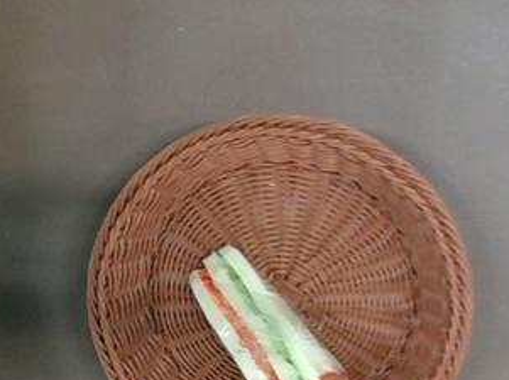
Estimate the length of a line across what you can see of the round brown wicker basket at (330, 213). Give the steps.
True span ≈ 29.0 cm
Edges: (88, 298), (470, 298)
Apparent span = 470 - 88 = 382 px
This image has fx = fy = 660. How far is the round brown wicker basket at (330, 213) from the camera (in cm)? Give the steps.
Distance = focal length · true span / apparent span = 660 · 29.0 / 382 = 50.1 cm
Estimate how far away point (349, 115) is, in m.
0.515
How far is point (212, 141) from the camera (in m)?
0.468
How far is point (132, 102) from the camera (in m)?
0.516
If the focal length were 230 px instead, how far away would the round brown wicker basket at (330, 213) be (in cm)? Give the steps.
Distance = focal length · true span / apparent span = 230 · 29.0 / 382 = 17.5 cm
